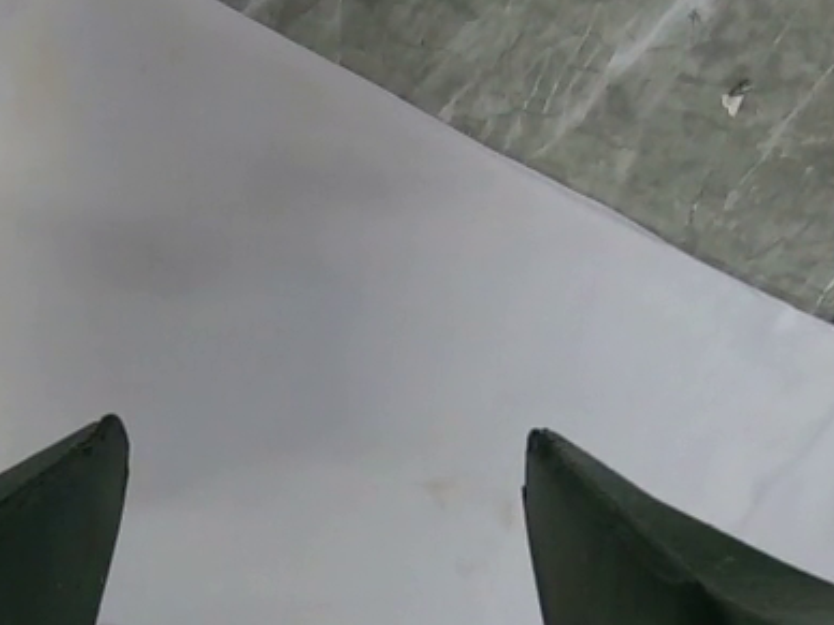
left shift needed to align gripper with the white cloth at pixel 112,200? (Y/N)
Y.
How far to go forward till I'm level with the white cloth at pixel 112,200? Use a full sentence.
For the fingertips to be even with the white cloth at pixel 112,200, the arm must advance 88 millimeters.
